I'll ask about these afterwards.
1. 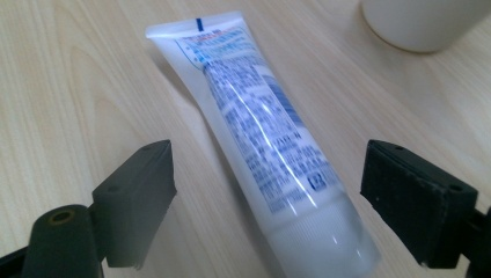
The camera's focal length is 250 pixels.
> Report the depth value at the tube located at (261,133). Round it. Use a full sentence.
From the lens, the tube located at (261,133) is about 10 cm away.
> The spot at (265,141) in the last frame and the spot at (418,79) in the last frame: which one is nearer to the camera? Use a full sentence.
Of the spot at (265,141) in the last frame and the spot at (418,79) in the last frame, the lower depth value goes to the spot at (265,141) in the last frame.
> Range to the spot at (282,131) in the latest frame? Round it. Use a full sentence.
From the lens, the spot at (282,131) in the latest frame is about 10 cm away.
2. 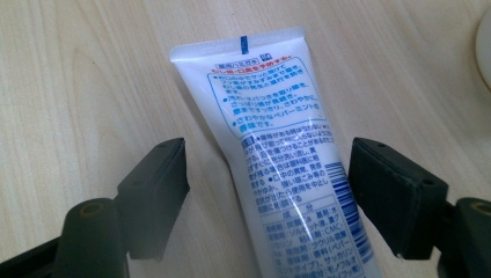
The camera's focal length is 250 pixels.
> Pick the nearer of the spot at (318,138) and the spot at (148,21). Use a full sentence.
Of the two, the spot at (318,138) and the spot at (148,21), the one nearest the camera is the spot at (318,138).
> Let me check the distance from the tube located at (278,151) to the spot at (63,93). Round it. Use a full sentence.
Between the tube located at (278,151) and the spot at (63,93), the distance is 11 cm.
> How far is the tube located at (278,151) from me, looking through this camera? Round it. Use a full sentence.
By my estimate, the tube located at (278,151) is 9 cm from the camera.
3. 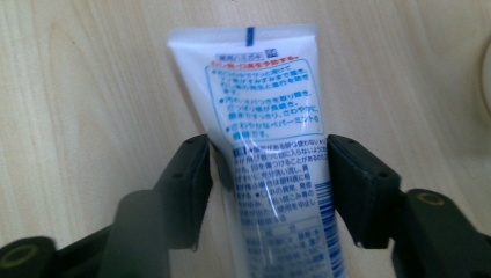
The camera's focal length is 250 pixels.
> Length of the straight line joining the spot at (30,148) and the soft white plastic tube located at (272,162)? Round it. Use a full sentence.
The Euclidean distance from the spot at (30,148) to the soft white plastic tube located at (272,162) measures 10 cm.
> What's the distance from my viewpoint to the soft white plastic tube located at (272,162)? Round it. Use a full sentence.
From the lens, the soft white plastic tube located at (272,162) is about 7 cm away.
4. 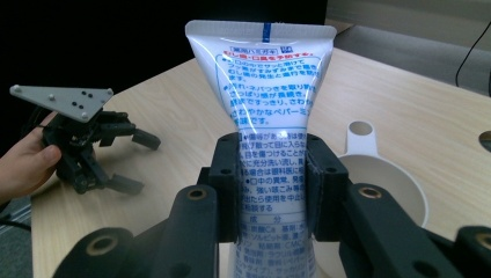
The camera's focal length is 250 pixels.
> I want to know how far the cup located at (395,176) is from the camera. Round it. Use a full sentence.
The cup located at (395,176) has a depth from the camera of 19 cm.
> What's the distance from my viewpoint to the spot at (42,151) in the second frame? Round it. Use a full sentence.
The spot at (42,151) in the second frame lies at roughly 11 cm from the camera.
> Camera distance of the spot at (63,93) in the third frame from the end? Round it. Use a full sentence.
Seen from the camera, the spot at (63,93) in the third frame from the end lies at a depth of 12 cm.
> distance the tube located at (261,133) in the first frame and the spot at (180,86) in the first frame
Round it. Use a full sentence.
The distance from the tube located at (261,133) in the first frame to the spot at (180,86) in the first frame is 7 cm.
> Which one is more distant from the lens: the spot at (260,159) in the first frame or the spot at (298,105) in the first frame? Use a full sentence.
Of the spot at (260,159) in the first frame and the spot at (298,105) in the first frame, the one farther from the camera is the spot at (298,105) in the first frame.
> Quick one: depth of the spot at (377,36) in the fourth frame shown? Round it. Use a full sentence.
The camera depth at the spot at (377,36) in the fourth frame shown is 154 cm.
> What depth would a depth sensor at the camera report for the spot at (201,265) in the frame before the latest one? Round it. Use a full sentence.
By my estimate, the spot at (201,265) in the frame before the latest one is 11 cm from the camera.
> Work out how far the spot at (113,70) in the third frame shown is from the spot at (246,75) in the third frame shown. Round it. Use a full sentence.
A string stretched from the spot at (113,70) in the third frame shown to the spot at (246,75) in the third frame shown would measure 6 cm.
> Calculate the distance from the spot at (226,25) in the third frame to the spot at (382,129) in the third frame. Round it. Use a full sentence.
From the spot at (226,25) in the third frame to the spot at (382,129) in the third frame it is 9 cm.
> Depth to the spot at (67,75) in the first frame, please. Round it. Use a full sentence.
The depth of the spot at (67,75) in the first frame is 15 cm.
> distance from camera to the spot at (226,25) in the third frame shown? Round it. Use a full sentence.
In camera coordinates, the spot at (226,25) in the third frame shown has a depth of 11 cm.
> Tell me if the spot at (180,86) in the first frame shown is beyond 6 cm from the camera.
Yes.
